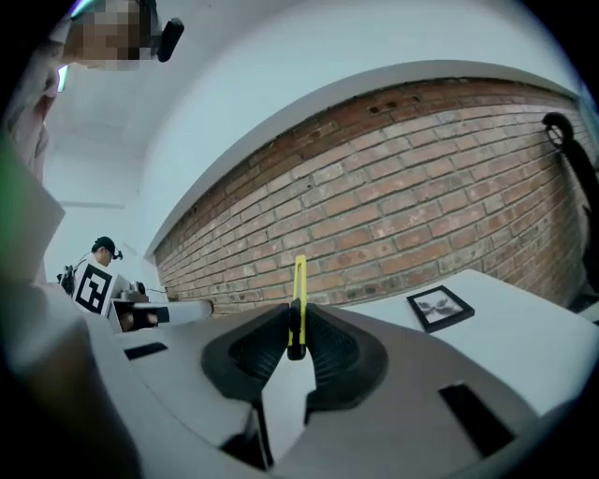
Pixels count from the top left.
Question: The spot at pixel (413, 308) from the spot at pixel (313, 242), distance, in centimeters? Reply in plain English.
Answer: The vector from the spot at pixel (413, 308) to the spot at pixel (313, 242) has a length of 35.3 cm.

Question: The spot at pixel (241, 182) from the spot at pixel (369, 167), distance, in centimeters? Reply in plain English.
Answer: The vector from the spot at pixel (241, 182) to the spot at pixel (369, 167) has a length of 54.8 cm.

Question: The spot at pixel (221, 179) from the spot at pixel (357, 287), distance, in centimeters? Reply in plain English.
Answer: The vector from the spot at pixel (221, 179) to the spot at pixel (357, 287) has a length of 81.8 cm.

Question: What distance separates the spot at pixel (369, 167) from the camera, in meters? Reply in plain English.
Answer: The camera is separated from the spot at pixel (369, 167) by 0.404 m.

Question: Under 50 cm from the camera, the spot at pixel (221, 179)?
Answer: no

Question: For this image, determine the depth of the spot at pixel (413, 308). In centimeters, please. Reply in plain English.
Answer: The z-distance from the camera to the spot at pixel (413, 308) is 27.1 cm.

